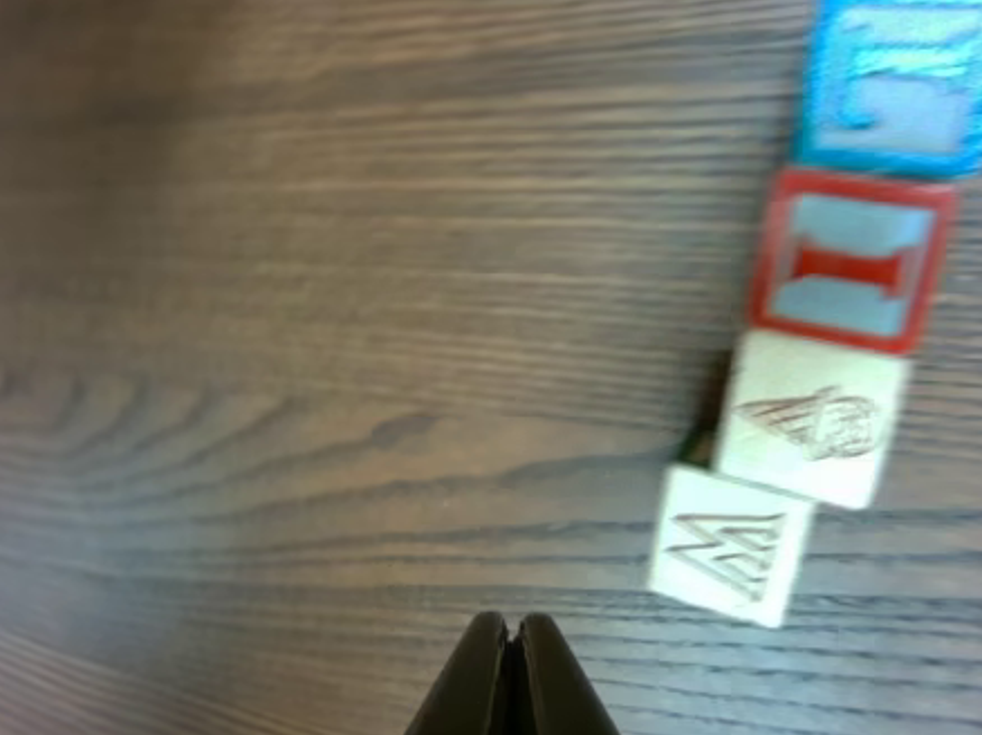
Tell me the width of the red-faced block at pixel [857, 229] in the real world. Answer in centimeters.
2.9
What's the length of the vector from the blue block at pixel [911, 57] to the red-faced block at pixel [857, 229]? Answer in centimeters.
2.8
